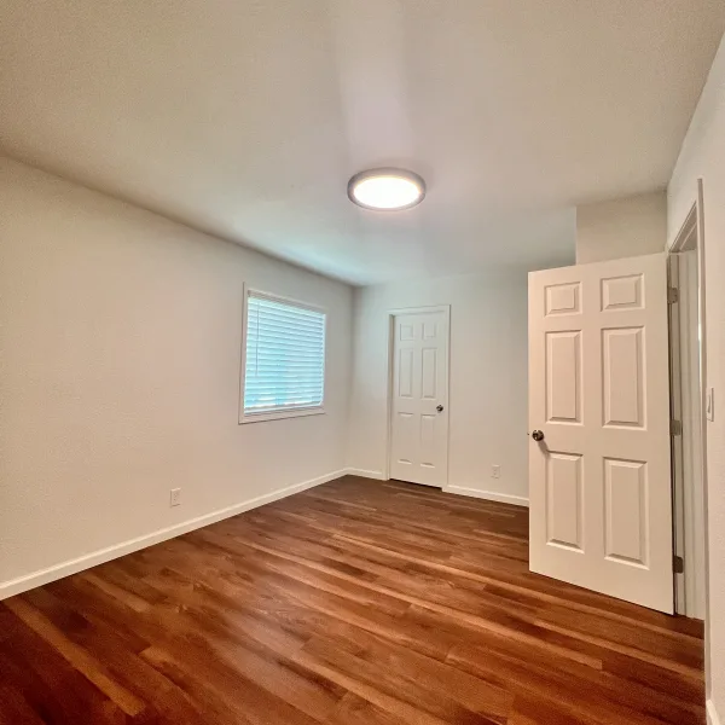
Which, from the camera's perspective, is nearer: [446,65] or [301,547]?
[446,65]

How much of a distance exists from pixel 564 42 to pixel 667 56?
38cm

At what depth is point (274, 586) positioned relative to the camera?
2281 millimetres

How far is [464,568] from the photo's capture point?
8.31 ft

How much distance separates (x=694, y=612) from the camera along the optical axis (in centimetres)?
204

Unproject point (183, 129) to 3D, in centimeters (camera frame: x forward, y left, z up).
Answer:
(182, 84, 109)

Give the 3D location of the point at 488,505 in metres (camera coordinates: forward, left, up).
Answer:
(3.83, -1.25, -1.41)

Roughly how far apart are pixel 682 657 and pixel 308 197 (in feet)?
10.0

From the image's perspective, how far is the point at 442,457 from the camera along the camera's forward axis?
4.33 metres

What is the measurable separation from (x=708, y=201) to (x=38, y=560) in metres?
3.68

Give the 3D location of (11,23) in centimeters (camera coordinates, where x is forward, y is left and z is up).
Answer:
(129, 117, 113)

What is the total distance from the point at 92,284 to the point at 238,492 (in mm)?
2033

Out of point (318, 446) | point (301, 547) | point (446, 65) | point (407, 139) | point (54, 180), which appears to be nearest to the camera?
point (446, 65)

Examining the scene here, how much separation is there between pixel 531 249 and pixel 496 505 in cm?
245

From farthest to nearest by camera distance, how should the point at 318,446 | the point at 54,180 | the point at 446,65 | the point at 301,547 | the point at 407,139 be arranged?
the point at 318,446 → the point at 301,547 → the point at 54,180 → the point at 407,139 → the point at 446,65

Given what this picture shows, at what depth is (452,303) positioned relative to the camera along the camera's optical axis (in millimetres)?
4332

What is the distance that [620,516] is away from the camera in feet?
7.25

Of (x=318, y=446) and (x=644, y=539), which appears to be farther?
(x=318, y=446)

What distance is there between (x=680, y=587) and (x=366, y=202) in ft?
9.06

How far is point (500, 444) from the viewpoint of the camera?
13.1 feet

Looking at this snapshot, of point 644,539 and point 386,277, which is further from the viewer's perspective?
point 386,277

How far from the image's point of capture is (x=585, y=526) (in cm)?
231

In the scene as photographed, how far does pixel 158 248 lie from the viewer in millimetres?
2832
